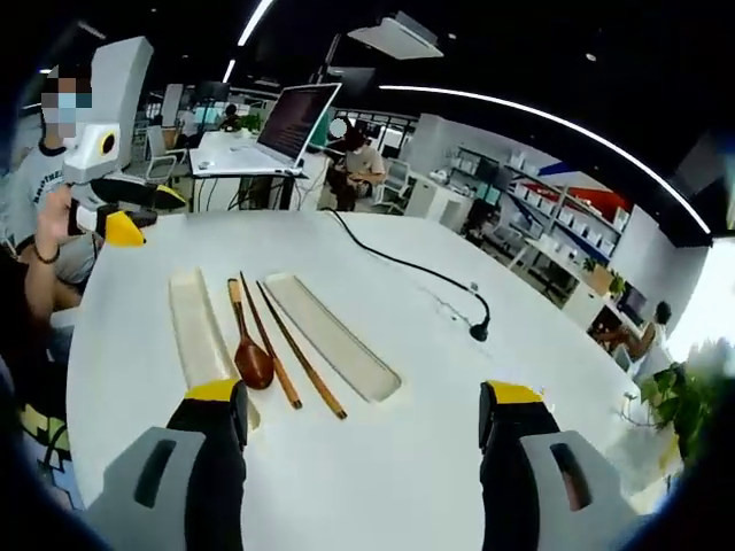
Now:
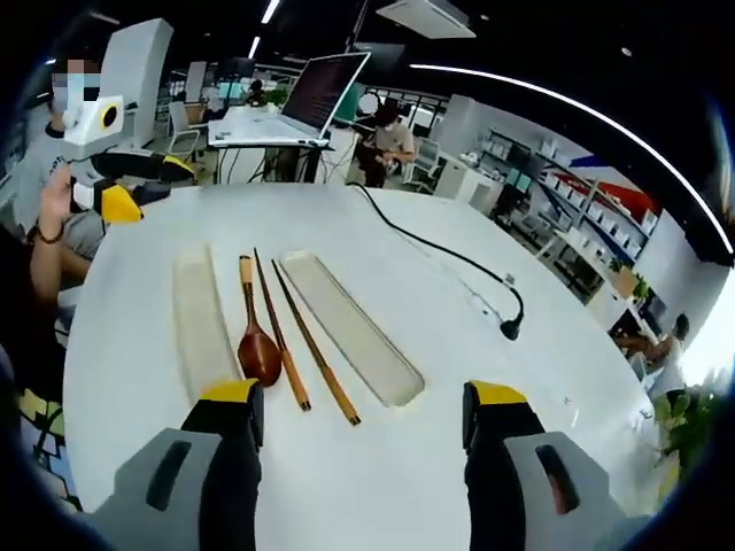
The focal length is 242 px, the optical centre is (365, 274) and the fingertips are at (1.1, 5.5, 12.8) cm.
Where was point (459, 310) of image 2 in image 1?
[430, 318]
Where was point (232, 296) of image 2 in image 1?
[225, 314]
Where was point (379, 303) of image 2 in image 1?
[355, 316]
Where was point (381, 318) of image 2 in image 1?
[359, 329]
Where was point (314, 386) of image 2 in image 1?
[303, 388]
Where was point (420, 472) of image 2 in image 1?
[406, 460]
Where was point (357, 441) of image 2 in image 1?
[345, 433]
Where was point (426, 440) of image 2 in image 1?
[408, 431]
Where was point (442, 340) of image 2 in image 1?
[415, 344]
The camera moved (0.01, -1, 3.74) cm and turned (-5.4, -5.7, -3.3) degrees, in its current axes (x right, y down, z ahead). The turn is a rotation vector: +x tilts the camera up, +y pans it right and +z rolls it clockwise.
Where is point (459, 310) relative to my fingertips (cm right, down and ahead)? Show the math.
In image 1: (430, 318)
Lens distortion: small
Corrected for the turn = (430, 318) rotated by (5.4, 5.7, 3.3) degrees = (453, 300)
Shift in y = 300 − 310 = -10 px
Pixels from centre = 300 − 274 = 26 px
Depth = (focal length × move down − pixels from centre × move ahead) / shift = (242 × (-1) − 26 × 3.74) / (-10) = (-242 − 97.24) / (-10) = -339.24 / (-10) = 33.9 cm
Right of the camera ≈ 14.0 cm
Down from the camera ≈ 5.4 cm
From the fingertips = (right, down, depth) − fingertips = (14.0, 5.4, 33.9) − (1.1, 5.5, 12.8) = (12.9, -0.1, 21.1) cm
Between the fingers? no
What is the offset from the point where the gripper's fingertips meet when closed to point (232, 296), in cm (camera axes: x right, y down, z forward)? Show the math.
In image 1: (225, 314)
Lens distortion: too large to triangulate
Estimated depth ≈ 24.0 cm
Right of the camera ≈ -14.8 cm
Down from the camera ≈ 2.5 cm
From the fingertips = (right, down, depth) − fingertips = (-14.8, 2.5, 24.0) − (1.1, 5.5, 12.8) = (-15.9, -3.0, 11.2) cm
Between the fingers? no
